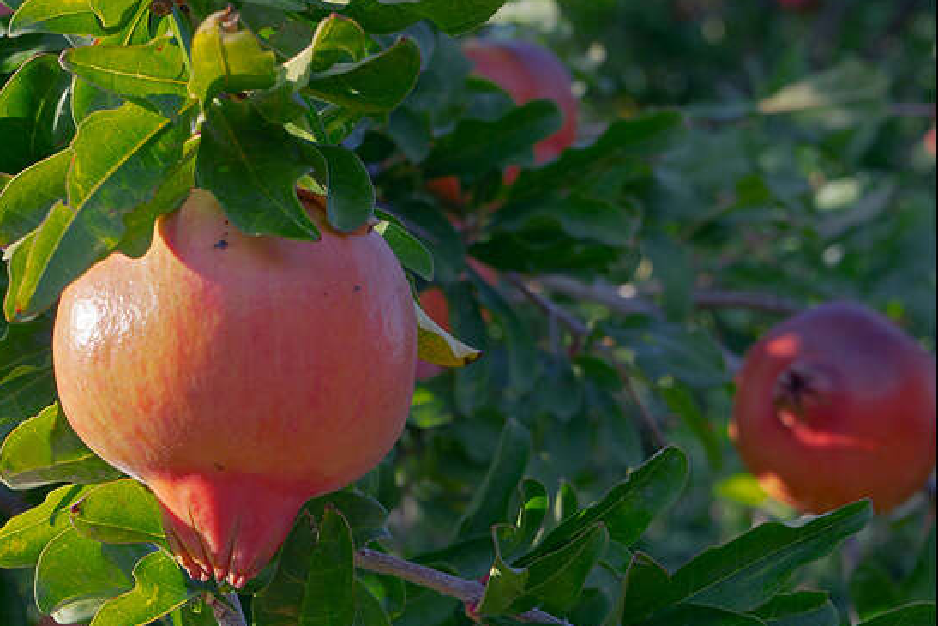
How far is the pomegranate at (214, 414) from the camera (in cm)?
124.5
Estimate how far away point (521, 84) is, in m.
1.845
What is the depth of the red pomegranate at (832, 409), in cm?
171.6
